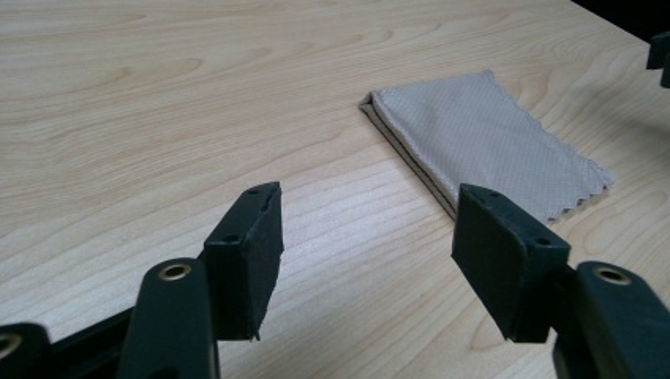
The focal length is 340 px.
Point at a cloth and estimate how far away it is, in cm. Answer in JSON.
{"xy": [457, 127], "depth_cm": 23.2}
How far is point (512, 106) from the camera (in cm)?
26.3
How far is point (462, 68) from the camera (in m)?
0.29
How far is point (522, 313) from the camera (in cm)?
7.2
